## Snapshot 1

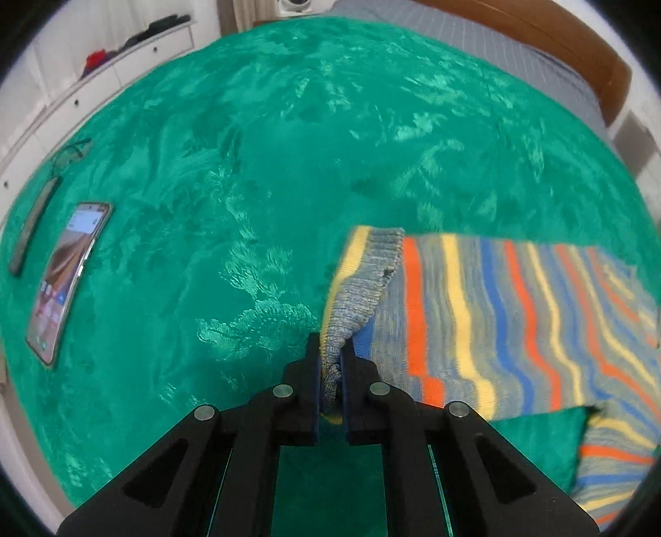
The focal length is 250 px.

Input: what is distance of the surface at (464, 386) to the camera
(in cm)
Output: 10
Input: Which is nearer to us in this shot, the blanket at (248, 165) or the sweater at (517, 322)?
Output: sweater
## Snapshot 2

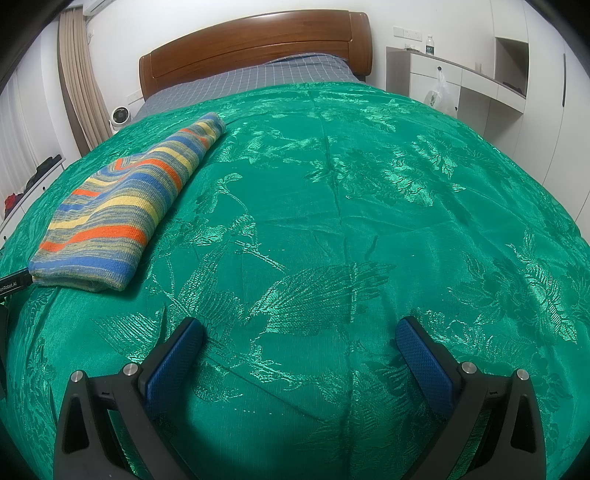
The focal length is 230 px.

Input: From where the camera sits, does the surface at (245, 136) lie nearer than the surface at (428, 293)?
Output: Nope.
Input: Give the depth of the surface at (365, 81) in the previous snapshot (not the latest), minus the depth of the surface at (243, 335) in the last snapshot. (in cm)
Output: 14
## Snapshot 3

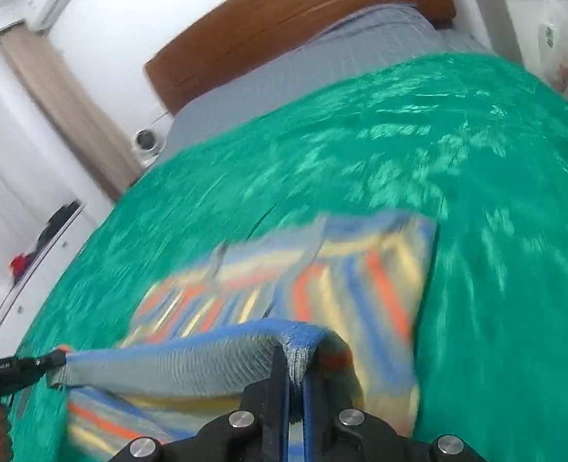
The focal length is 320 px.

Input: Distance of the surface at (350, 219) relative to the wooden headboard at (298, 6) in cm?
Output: 144
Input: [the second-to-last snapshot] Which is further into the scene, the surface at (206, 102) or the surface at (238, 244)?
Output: surface at (206, 102)
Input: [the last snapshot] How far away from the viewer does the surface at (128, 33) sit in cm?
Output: 160
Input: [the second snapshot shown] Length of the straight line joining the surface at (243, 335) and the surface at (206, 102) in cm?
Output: 93
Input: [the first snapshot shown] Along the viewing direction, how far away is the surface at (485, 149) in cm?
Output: 19
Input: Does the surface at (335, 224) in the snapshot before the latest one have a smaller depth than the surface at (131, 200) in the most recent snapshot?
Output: Yep.
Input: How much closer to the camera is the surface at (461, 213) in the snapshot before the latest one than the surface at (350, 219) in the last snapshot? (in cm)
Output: 21
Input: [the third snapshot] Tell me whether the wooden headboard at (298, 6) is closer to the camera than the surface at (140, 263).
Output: Nope.
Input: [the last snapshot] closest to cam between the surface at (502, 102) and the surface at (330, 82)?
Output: surface at (502, 102)
